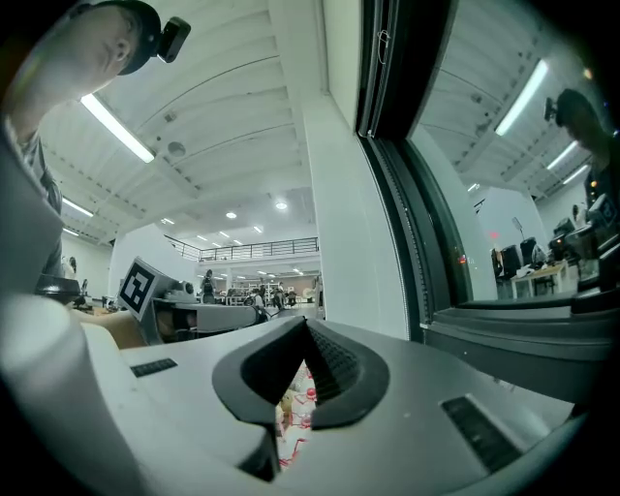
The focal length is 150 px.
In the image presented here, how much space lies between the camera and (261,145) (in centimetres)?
145.8

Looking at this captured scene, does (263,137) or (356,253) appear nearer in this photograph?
(356,253)

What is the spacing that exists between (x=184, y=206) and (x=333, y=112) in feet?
8.580

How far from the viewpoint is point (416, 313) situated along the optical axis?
352 millimetres

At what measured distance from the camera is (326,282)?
42.9 centimetres

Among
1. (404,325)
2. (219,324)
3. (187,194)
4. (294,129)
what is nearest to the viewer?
(219,324)

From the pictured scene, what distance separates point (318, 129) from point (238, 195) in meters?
1.648

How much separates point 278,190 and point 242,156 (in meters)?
0.634

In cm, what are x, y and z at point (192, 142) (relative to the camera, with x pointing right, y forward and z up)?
(-130.8, 120.1, 120.2)

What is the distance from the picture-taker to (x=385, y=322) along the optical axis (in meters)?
0.374

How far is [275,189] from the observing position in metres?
1.857

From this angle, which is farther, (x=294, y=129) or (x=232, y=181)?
(x=232, y=181)

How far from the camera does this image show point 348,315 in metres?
0.394

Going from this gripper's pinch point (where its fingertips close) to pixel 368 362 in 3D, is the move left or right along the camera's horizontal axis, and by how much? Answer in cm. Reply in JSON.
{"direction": "right", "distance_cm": 3.5}

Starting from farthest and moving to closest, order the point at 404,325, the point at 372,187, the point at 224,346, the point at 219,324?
the point at 372,187
the point at 404,325
the point at 219,324
the point at 224,346

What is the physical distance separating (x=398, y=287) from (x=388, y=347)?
0.426 meters

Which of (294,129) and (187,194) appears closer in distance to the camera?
(294,129)

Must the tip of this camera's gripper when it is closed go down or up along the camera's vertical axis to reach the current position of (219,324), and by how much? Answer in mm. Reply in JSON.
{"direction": "down", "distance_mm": 35}

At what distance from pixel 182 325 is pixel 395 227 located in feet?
1.817

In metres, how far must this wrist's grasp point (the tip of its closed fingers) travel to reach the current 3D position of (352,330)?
0.042

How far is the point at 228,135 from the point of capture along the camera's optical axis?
48.83 inches

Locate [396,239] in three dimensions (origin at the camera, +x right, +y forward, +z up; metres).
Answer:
(0.286, 0.421, 0.025)

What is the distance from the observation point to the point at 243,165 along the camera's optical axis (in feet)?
5.546

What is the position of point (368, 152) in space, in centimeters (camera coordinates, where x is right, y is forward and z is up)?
(26.0, 52.5, 40.1)

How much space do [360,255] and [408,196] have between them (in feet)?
0.821

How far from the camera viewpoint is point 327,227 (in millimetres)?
478

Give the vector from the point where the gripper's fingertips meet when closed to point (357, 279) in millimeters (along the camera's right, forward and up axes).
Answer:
(161, 314, -42)
